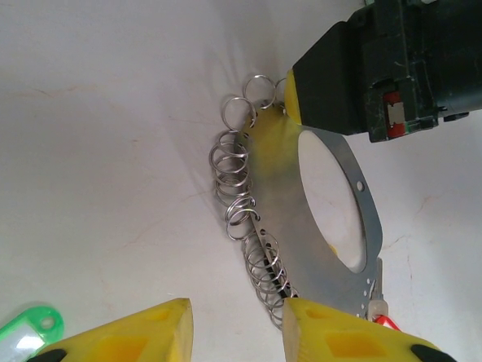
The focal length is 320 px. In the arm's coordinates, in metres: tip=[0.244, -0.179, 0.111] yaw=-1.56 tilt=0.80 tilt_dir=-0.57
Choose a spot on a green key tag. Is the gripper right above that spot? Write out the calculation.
Green key tag: pixel (37, 328)
Where the gripper would land: (153, 289)
Gap right in the picture ≈ -0.054 m
Gap up in the picture ≈ -0.015 m
Picture right, in the arm's axes = (cos(yaw), sin(yaw)) = (cos(-1.56), sin(-1.56)) = (0.011, -1.000)
Picture up, in the arm's axes = (-sin(yaw), cos(yaw)) = (1.000, 0.011)
Move = gap right × picture right + gap up × picture up = -0.054 × (0.011, -1.000) + (-0.015) × (1.000, 0.011) = (-0.016, 0.054) m
New position = tip + move = (0.244, -0.179) + (-0.016, 0.054) = (0.228, -0.125) m
Length of the move = √((-0.016)² + 0.054²) = 0.056 m
Lined up (within 0.02 m)? 0.056 ≥ 0.02, so no
